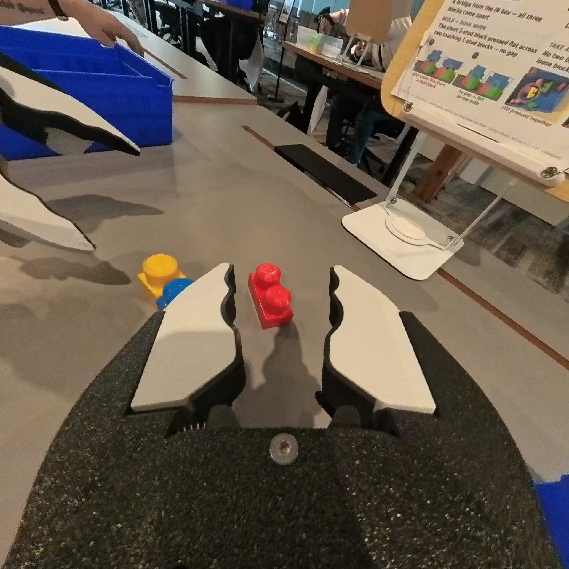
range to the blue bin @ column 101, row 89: 339mm
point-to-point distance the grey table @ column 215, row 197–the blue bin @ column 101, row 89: 207mm
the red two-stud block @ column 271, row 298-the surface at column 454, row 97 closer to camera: The red two-stud block @ column 271, row 298
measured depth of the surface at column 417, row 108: 333mm
